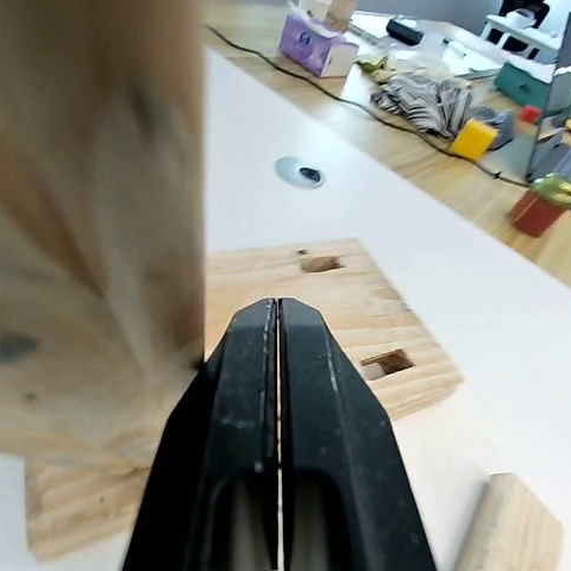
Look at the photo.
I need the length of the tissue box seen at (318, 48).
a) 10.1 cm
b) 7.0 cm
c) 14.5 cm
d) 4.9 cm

c)

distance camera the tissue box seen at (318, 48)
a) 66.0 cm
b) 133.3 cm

a)

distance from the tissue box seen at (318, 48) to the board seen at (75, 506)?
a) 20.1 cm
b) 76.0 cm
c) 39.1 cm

b)

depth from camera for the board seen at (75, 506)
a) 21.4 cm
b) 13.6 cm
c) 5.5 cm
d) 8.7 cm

b)

